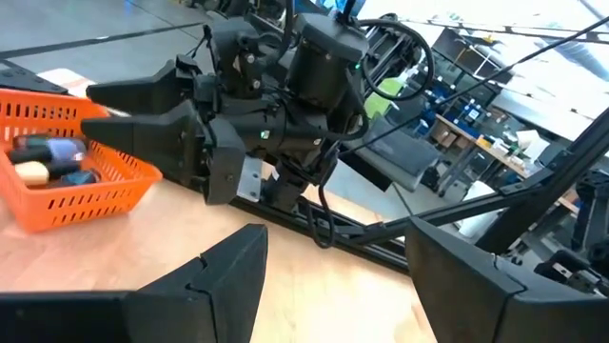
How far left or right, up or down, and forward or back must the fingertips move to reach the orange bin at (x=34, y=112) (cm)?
29.8 to the left, then 0.7 up, then 22.6 forward

